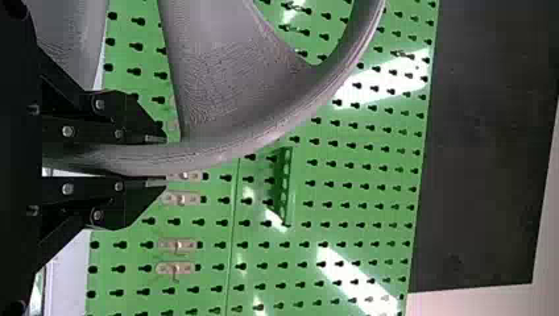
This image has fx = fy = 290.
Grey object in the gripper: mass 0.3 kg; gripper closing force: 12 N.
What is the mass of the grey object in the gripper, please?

0.3 kg

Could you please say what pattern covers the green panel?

It has rows of small, dark keyhole-shaped holes.

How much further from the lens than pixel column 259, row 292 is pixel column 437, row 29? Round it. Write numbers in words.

Seventeen centimetres.

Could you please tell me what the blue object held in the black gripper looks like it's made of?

The object held in the gripper is grey rather than blue, and its material isn't certain, though its surface looks finely ridged.

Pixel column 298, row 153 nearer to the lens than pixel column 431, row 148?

Yes.

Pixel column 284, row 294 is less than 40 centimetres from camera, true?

No.

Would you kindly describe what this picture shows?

A black gripper holds a curved grey object in front of a green perforated panel, with a dark surface off to the right.

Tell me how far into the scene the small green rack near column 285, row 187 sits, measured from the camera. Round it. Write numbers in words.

Sixty-one centimetres.

